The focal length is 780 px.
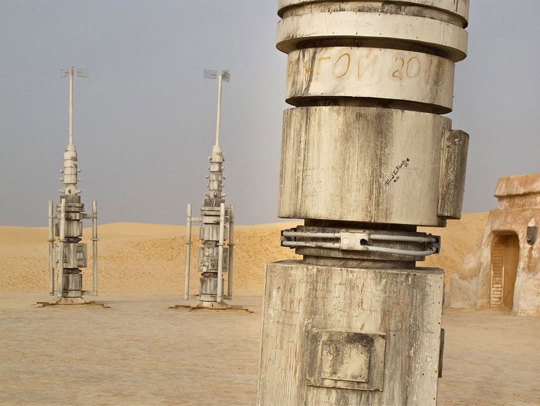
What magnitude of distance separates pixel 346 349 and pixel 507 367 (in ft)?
29.6

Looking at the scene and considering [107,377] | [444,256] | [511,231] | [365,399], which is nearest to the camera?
[365,399]

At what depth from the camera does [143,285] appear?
2650 cm

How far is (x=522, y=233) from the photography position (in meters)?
16.8

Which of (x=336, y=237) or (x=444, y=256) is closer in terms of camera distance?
(x=336, y=237)

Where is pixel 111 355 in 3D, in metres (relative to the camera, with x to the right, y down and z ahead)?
(-2.22, 2.12, 10.90)

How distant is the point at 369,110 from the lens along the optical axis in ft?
9.75

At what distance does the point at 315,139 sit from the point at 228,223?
44.6 ft

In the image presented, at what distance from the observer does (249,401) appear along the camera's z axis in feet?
26.7

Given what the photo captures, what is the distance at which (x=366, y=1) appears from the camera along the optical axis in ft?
9.87

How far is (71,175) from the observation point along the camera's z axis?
56.0 ft

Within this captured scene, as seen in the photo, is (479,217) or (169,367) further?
(479,217)

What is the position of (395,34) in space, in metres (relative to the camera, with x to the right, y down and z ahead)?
(0.48, -0.65, 3.00)

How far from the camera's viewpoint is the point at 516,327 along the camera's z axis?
15.2 m

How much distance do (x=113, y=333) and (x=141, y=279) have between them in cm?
1440

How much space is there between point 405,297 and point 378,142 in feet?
1.94

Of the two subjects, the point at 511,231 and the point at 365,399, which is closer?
the point at 365,399

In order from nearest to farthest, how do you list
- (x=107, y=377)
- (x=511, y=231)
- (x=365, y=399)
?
(x=365, y=399) < (x=107, y=377) < (x=511, y=231)

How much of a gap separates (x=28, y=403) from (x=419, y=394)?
5890 millimetres

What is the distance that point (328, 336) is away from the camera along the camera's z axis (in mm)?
2934

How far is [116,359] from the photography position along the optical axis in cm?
1056

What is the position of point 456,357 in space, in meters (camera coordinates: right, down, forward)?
(2.85, 2.35, 11.91)

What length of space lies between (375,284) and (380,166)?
0.45 m
